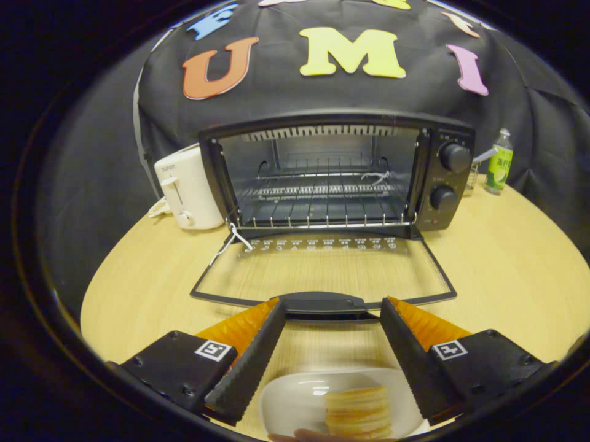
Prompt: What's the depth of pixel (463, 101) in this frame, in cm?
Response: 39 cm

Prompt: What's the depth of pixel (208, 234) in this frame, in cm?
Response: 34 cm

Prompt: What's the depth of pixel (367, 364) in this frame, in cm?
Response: 13 cm

